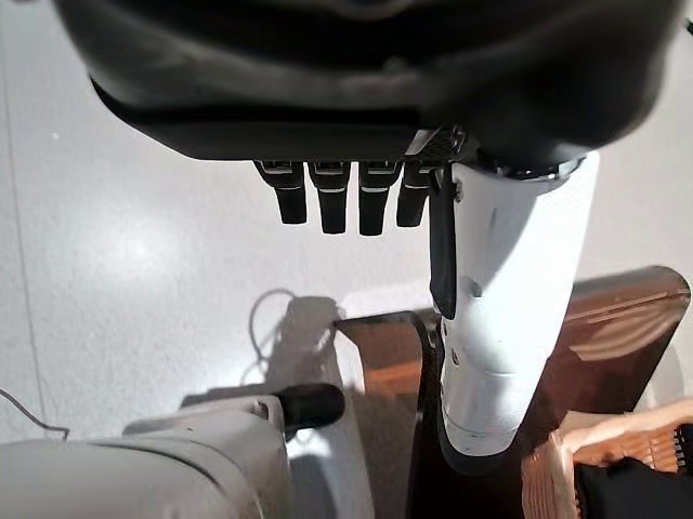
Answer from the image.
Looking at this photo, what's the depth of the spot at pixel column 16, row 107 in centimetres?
65.2
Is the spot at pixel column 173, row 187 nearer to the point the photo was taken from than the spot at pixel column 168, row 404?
No
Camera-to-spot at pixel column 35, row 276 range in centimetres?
55.3
